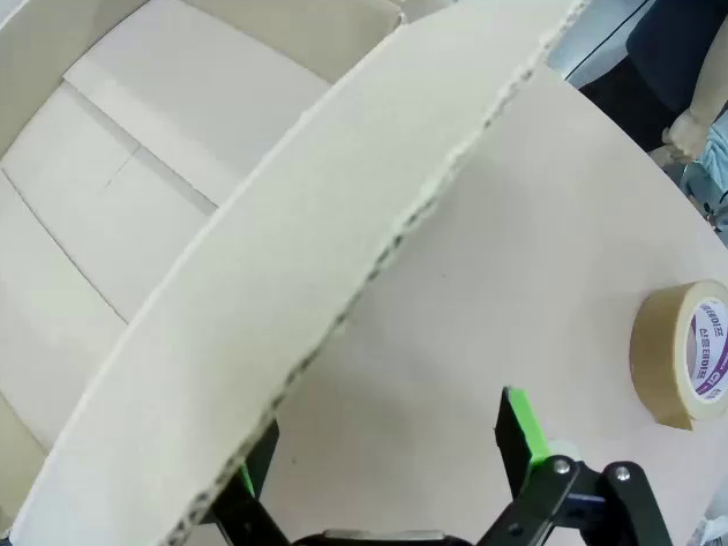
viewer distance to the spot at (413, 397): 25.3 centimetres.
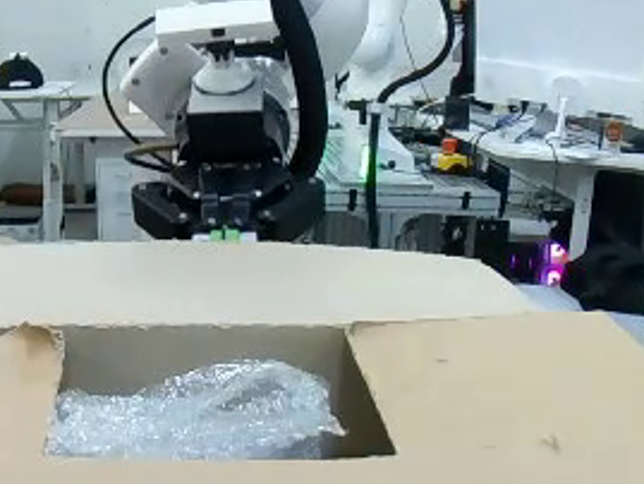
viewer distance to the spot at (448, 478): 21.6 centimetres.
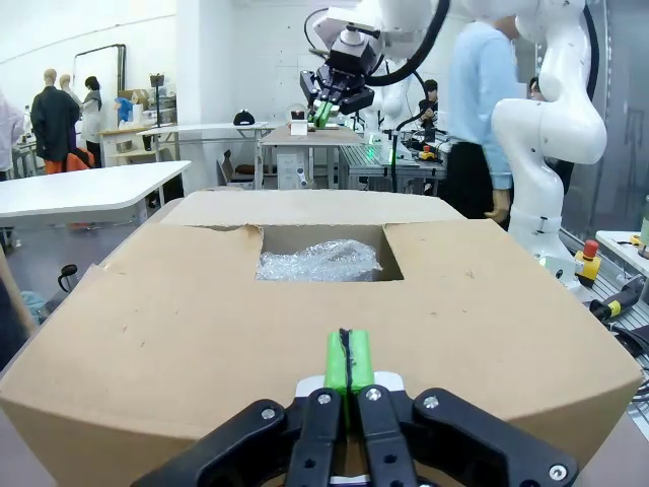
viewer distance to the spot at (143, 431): 12.2 centimetres.
